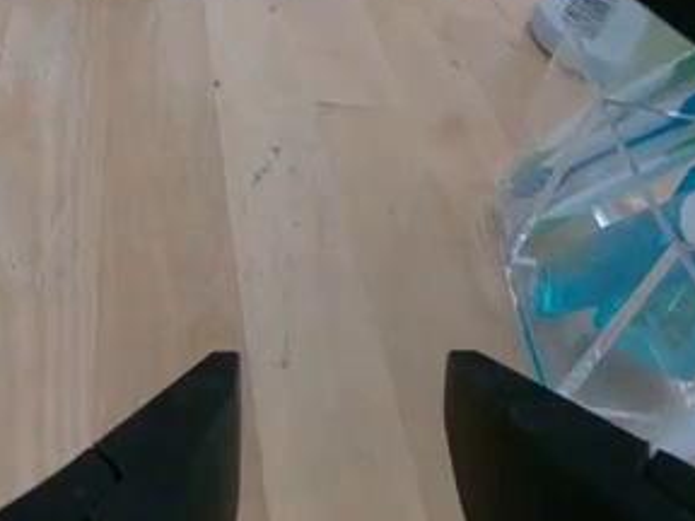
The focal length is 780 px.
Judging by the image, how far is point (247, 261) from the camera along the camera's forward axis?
276 mm

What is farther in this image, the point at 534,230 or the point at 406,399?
the point at 534,230

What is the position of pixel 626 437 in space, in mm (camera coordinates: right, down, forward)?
(28, 18, 81)

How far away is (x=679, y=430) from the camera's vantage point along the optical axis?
224 mm

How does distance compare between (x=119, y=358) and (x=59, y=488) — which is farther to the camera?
(x=119, y=358)

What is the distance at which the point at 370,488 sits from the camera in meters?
0.227

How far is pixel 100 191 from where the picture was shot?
0.920ft

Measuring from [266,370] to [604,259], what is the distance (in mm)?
112

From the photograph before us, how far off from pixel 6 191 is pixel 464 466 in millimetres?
222

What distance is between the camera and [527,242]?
0.310m

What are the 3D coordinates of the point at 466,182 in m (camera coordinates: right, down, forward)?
(0.051, -0.034, 0.347)

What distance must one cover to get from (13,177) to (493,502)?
236 millimetres

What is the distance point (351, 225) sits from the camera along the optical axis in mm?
305

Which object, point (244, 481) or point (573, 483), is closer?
point (573, 483)

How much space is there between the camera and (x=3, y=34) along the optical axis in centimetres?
33.3

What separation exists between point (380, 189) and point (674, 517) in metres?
0.267

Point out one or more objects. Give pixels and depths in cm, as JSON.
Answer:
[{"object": "blue toothpaste tube", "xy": [667, 300], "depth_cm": 23.0}]

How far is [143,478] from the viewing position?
2.62 inches
